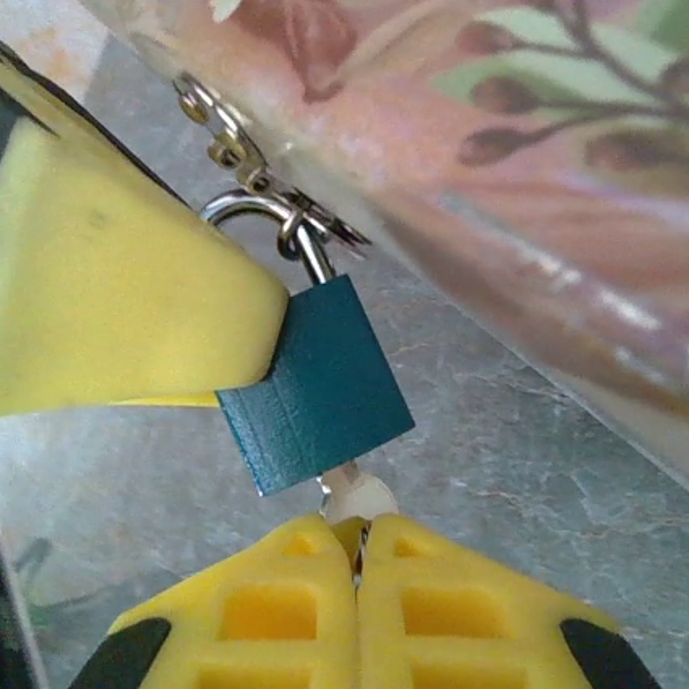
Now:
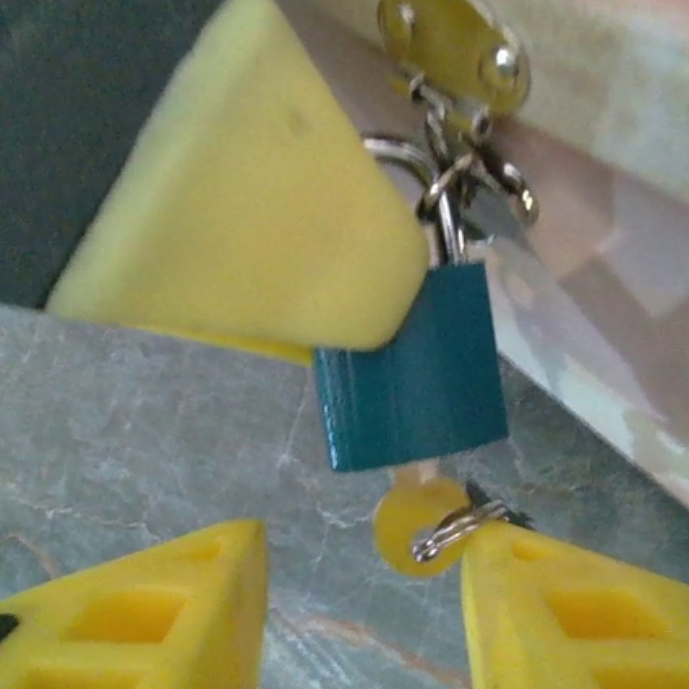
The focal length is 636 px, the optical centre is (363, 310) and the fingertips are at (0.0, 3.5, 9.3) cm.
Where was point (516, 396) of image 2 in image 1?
[572, 425]
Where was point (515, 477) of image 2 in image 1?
[584, 519]
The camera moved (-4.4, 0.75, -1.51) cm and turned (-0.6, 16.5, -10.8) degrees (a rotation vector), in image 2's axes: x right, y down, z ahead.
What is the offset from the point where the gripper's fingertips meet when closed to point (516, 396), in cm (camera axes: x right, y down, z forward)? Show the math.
Match in image 1: (572, 425)
Lens distortion: small
Corrected for the turn = (572, 425) rotated by (0.6, -16.5, 10.8) degrees = (360, 432)
Parallax in x = 360 − 516 = -156 px
Pixels from centre = 360 − 363 = -3 px
Depth = (focal length × move right − pixels from centre × move ahead) / parallax = (636 × (-4.4) − (-3) × (-1.51)) / (-156) = (-2798.4 − 4.53) / (-156) = -2802.93 / (-156) = 18.0 cm
Right of the camera = (x − centre x) × depth / focal length = (516 − 363) × 18.0 / 636 = 4.3 cm
Down from the camera = (y − centre y) × depth / focal length = (396 − 310) × 18.0 / 636 = 2.4 cm
From the fingertips = (right, down, depth) − fingertips = (4.3, 2.4, 18.0) − (0.0, 3.5, 9.3) = (4.3, -1.1, 8.7) cm
Between the fingers? no
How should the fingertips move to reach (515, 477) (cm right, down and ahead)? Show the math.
Match in image 1: (584, 519)
Lens distortion: small
Corrected for the turn = (584, 519) rotated by (0.6, -16.5, 10.8) degrees = (354, 521)
Parallax in x = 354 − 515 = -161 px
Pixels from centre = 354 − 363 = -9 px
Depth = (focal length × move right − pixels from centre × move ahead) / parallax = (636 × (-4.4) − (-9) × (-1.51)) / (-161) = (-2798.4 − 13.59) / (-161) = -2811.99 / (-161) = 17.5 cm
Right of the camera = (x − centre x) × depth / focal length = (515 − 363) × 17.5 / 636 = 4.2 cm
Down from the camera = (y − centre y) × depth / focal length = (477 − 310) × 17.5 / 636 = 4.6 cm
From the fingertips = (right, down, depth) − fingertips = (4.2, 4.6, 17.5) − (0.0, 3.5, 9.3) = (4.2, 1.1, 8.2) cm
Between the fingers? no
